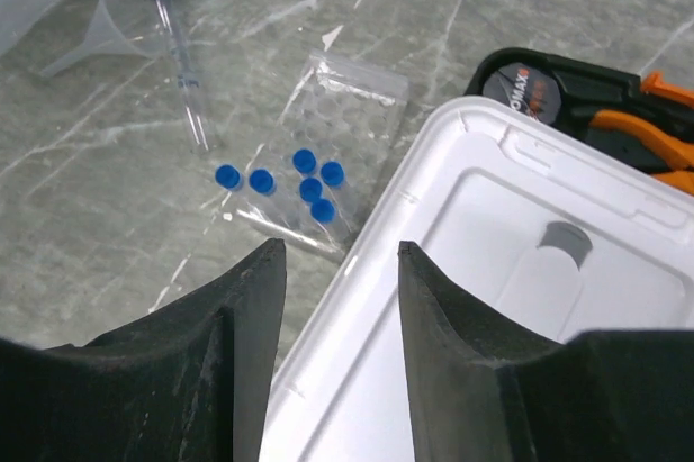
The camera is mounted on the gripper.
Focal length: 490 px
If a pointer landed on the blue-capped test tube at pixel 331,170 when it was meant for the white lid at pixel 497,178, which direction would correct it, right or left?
Right
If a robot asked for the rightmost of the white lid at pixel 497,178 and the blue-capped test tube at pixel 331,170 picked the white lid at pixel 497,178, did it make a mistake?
No
